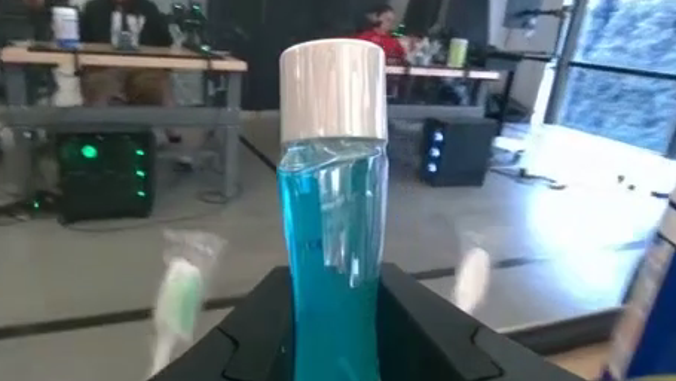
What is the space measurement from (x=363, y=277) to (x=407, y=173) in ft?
13.43

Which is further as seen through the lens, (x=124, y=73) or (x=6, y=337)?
(x=124, y=73)

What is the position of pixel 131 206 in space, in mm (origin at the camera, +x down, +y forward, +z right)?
(92, 2731, -1219)

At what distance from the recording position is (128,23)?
2.95 metres

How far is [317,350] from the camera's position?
9.4 cm

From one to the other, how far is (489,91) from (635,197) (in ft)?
4.61

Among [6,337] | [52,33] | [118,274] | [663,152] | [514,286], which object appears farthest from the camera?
[663,152]

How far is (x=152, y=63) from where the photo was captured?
8.621 feet

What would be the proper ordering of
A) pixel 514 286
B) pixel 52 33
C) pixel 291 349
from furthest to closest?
pixel 52 33 > pixel 514 286 > pixel 291 349

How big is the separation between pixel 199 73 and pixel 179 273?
3.07 meters

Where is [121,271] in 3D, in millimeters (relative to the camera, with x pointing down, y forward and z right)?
(382, 2170, -1023)

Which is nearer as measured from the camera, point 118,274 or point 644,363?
point 644,363

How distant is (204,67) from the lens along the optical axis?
9.088 ft

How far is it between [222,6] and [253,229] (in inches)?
83.28

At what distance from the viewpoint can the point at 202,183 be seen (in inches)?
132.78

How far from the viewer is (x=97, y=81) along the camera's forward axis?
2860mm

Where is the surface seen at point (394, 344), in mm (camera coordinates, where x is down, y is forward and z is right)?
(28, 87, 10)

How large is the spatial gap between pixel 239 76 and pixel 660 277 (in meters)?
2.88

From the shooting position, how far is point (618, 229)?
343.6cm

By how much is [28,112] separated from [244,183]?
1.45 metres

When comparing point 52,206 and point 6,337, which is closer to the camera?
point 6,337

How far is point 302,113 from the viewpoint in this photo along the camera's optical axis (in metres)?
0.10

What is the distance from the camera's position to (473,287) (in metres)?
0.24
